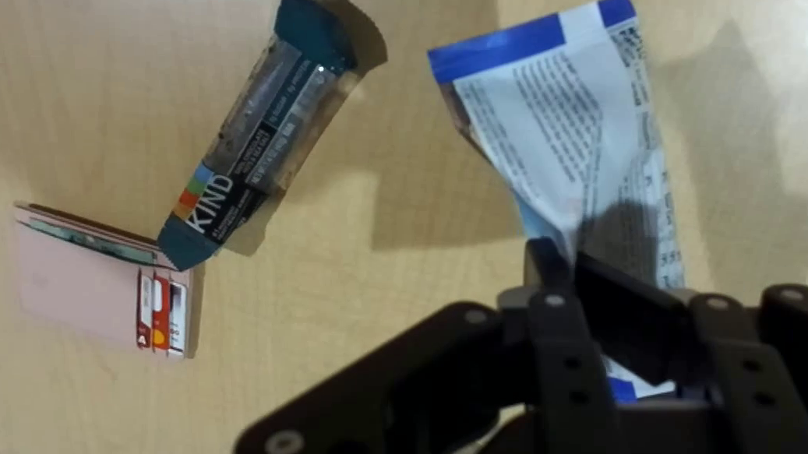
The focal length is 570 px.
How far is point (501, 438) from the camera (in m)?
0.091
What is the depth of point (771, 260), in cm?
29.3
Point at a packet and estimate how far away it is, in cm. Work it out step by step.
Location: (309, 57)
Edge pixels: (223, 121), (300, 160)
Apparent size = √((300 - 223)² + (160 - 121)²) = 86 px
Actual size ≈ 4.2 cm
Distance = focal length · actual size / apparent size = 570 · 4.2 / 86 = 27.8 cm
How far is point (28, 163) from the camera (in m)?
0.334
